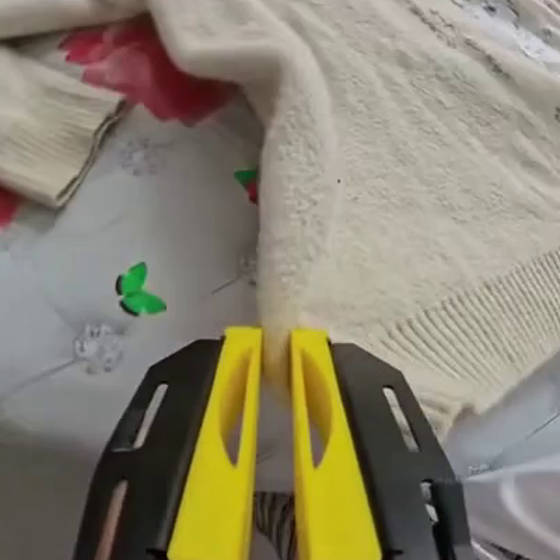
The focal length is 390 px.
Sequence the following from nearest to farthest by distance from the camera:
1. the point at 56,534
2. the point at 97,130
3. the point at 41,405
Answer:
1. the point at 41,405
2. the point at 97,130
3. the point at 56,534

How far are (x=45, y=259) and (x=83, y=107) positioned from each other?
0.425ft

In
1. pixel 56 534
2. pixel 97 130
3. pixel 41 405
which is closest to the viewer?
pixel 41 405

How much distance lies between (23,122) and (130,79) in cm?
9.4

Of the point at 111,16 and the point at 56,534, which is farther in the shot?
the point at 56,534

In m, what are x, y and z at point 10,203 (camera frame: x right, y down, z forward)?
(-0.202, -0.063, 0.256)

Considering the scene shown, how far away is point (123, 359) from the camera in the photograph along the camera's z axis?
23.8 centimetres

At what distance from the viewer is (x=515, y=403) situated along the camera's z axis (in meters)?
0.279

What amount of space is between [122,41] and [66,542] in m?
1.142

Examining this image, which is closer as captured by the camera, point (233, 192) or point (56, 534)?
point (233, 192)

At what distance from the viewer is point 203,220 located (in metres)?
0.273

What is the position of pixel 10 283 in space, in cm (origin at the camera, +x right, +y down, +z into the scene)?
(-18.9, -0.2, 24.0)

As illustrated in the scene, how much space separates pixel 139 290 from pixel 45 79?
0.217 metres

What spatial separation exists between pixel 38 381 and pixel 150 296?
9.7cm

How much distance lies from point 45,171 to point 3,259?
0.234 ft

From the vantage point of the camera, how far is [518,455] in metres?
0.269

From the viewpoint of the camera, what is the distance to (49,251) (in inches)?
9.88

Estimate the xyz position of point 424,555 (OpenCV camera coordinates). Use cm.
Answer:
(2.6, 4.8, 5.6)

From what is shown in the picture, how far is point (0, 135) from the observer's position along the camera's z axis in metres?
0.246

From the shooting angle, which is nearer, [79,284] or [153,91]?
[79,284]

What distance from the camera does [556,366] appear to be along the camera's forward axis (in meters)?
0.298

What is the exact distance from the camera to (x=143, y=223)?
26.6 cm

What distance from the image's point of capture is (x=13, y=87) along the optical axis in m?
0.277
